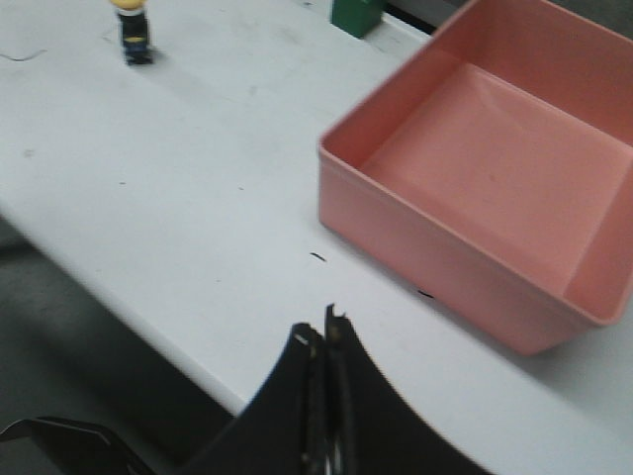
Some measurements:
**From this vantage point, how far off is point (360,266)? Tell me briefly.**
The z-distance from the camera to point (360,266) is 42.5 cm.

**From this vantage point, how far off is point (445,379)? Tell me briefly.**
The z-distance from the camera to point (445,379) is 37.8 cm.

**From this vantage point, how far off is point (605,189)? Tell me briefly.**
The z-distance from the camera to point (605,189) is 49.2 cm.

